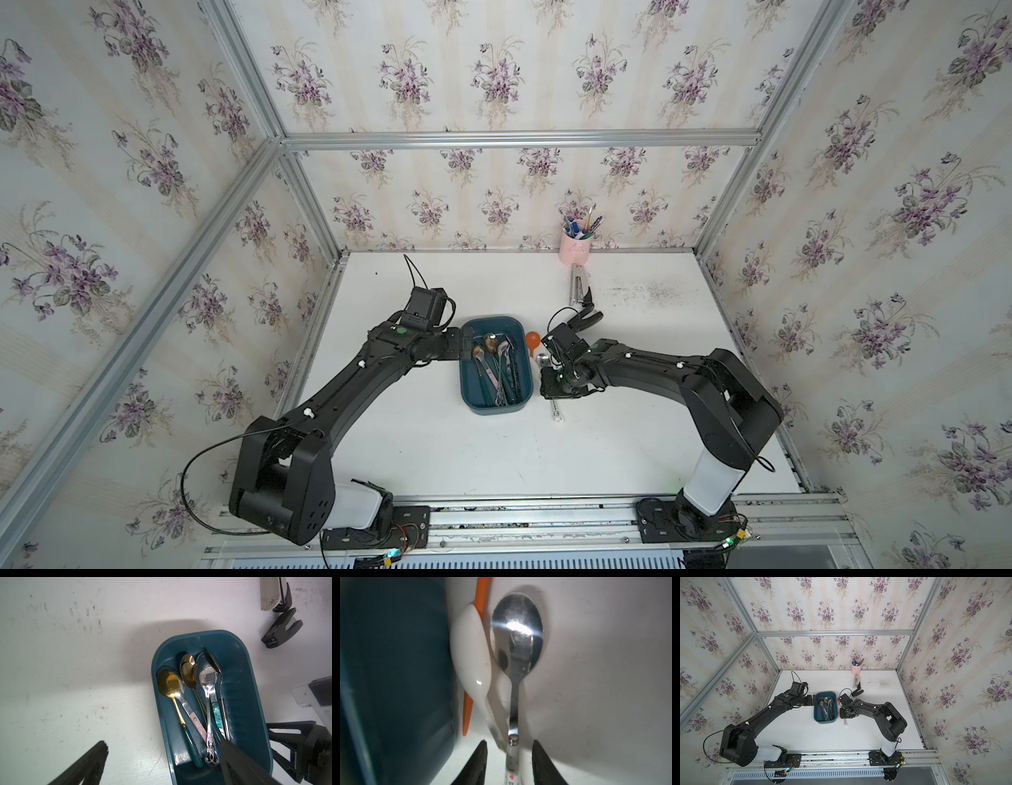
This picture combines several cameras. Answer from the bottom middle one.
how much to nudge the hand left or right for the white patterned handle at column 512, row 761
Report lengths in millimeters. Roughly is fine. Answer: 5 millimeters to the right
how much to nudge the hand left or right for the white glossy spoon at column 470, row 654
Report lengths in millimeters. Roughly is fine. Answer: 23 millimeters to the left
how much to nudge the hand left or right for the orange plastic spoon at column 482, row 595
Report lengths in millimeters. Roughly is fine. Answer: 16 millimeters to the left
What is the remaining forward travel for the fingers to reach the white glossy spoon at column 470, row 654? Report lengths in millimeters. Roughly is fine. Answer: Around 12 millimeters
